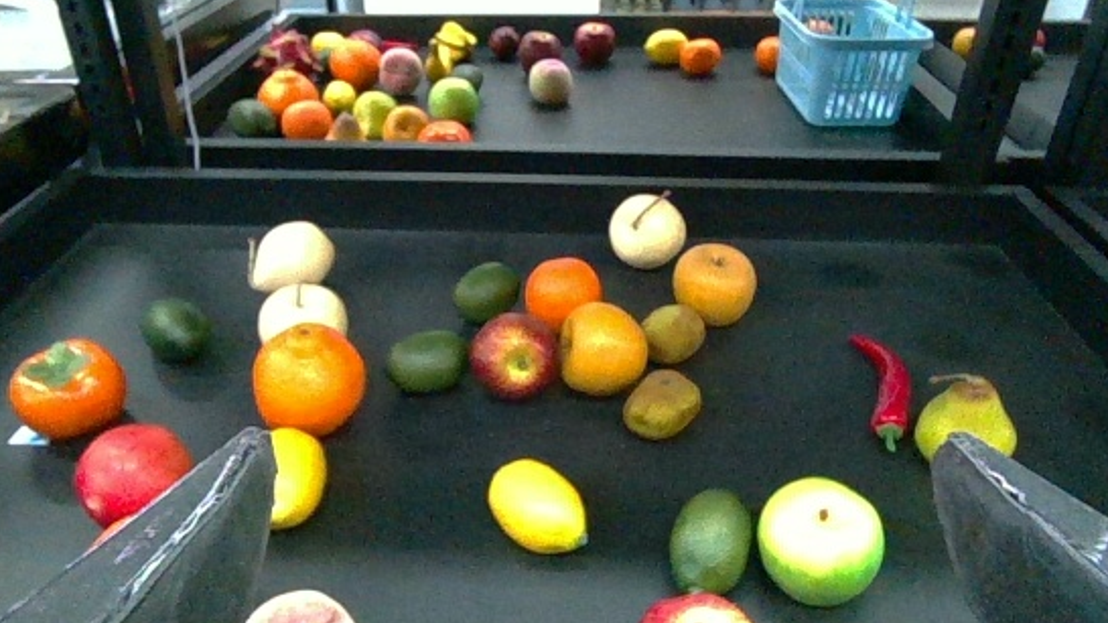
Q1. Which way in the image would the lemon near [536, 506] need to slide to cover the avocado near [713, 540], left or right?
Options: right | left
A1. right

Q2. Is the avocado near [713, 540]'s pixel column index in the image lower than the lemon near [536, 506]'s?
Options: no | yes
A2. no

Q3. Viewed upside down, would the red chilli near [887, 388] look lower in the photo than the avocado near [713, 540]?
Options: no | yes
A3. yes

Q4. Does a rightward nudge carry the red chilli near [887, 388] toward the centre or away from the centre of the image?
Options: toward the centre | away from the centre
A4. away from the centre

